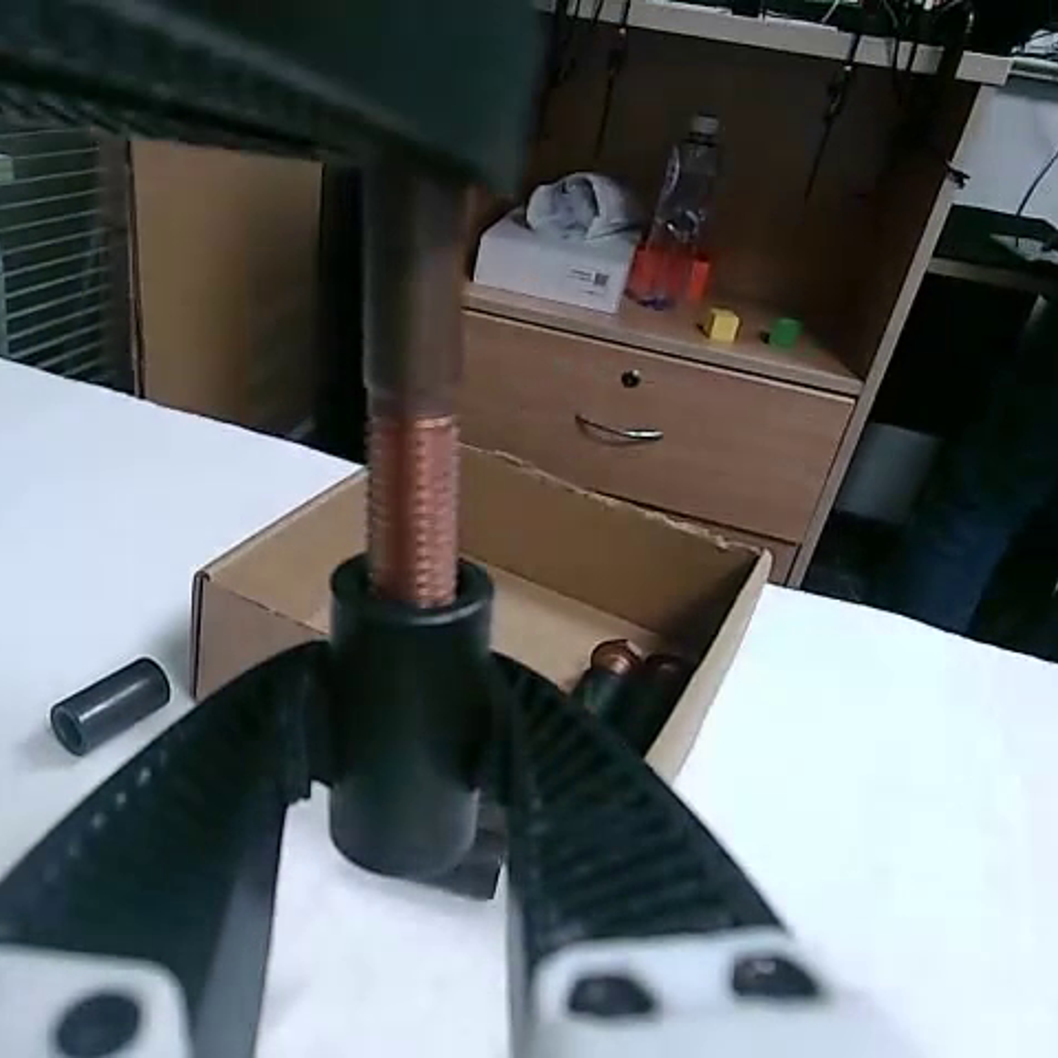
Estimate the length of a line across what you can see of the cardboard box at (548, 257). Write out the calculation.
Physical span ≈ 18.0 cm
Edge pixels: (481, 244), (626, 273)
Span in the image = √((626 − 481)² + (273 − 244)²) = 148 px
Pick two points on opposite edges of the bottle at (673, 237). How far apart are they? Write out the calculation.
Physical span ≈ 22.5 cm
Edge pixels: (651, 304), (713, 118)
Span in the image = √((713 − 651)² + (304 − 118)²) = 196 px
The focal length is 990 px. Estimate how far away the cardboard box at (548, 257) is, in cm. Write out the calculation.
Depth = focal length × physical span ÷ span in the image = 990 × 18.0 ÷ 148 = 120.4 cm
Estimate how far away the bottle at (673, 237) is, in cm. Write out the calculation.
Depth = focal length × physical span ÷ span in the image = 990 × 22.5 ÷ 196 = 113.6 cm
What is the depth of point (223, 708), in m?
0.118
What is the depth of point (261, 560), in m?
0.338
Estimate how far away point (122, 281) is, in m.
1.177
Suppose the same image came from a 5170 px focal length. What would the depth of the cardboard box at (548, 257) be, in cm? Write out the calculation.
Depth = focal length × physical span ÷ span in the image = 5170 × 18.0 ÷ 148 = 628.8 cm
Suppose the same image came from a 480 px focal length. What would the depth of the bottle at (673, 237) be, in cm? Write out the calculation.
Depth = focal length × physical span ÷ span in the image = 480 × 22.5 ÷ 196 = 55.1 cm
